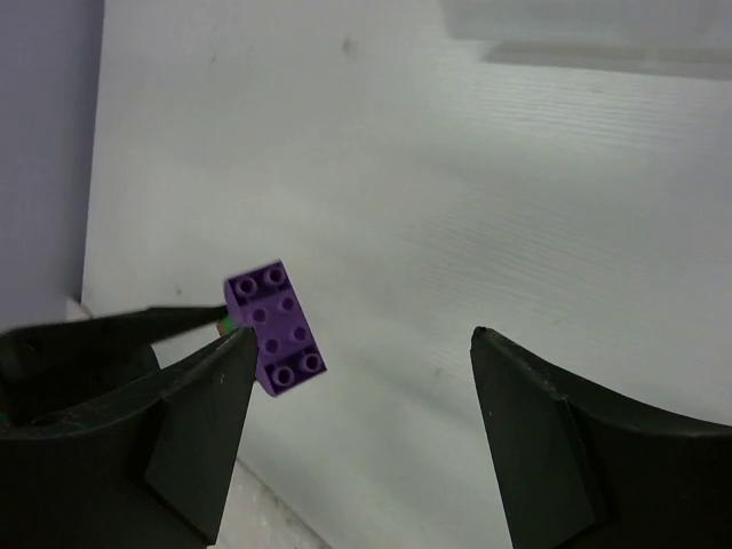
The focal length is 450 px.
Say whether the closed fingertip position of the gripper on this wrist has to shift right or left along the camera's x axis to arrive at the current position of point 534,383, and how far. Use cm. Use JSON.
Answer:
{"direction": "right", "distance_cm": 3.5}

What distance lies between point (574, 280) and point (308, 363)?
0.560 feet

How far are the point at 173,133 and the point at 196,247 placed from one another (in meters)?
0.14

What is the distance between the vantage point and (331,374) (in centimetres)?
40.7

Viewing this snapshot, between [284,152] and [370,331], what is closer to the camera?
[370,331]

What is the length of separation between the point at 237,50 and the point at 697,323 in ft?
1.50

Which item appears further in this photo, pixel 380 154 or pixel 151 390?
pixel 380 154

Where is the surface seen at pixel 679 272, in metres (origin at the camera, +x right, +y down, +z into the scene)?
(0.173, 0.000, 0.243)

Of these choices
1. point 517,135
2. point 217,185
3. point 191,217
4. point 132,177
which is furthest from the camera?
point 132,177

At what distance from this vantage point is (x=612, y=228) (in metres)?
0.26

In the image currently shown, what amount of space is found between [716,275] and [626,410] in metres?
0.21

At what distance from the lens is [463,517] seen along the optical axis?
1.093ft

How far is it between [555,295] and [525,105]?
123mm

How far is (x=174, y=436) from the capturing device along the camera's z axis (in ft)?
0.29

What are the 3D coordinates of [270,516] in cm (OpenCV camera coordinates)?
(-9.7, 25.7, 47.2)

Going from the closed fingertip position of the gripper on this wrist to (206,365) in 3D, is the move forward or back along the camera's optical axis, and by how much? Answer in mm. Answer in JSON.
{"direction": "back", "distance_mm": 43}

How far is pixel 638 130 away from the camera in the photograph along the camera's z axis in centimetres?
25.0

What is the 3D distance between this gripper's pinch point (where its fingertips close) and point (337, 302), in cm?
24.8

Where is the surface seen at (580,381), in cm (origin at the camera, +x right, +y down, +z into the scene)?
(4.6, 2.3, 9.4)

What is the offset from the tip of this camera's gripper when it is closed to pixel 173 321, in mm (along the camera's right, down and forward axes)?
(-101, 6, 91)

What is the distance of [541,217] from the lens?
0.29m

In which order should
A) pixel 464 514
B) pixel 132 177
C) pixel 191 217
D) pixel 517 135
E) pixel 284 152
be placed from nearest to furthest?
1. pixel 517 135
2. pixel 464 514
3. pixel 284 152
4. pixel 191 217
5. pixel 132 177

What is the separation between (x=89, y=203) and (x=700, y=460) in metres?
0.81

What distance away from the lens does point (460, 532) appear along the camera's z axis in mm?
335

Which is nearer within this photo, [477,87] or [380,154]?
[477,87]

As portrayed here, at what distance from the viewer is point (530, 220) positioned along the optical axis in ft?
0.95

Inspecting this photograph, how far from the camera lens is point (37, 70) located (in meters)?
0.64
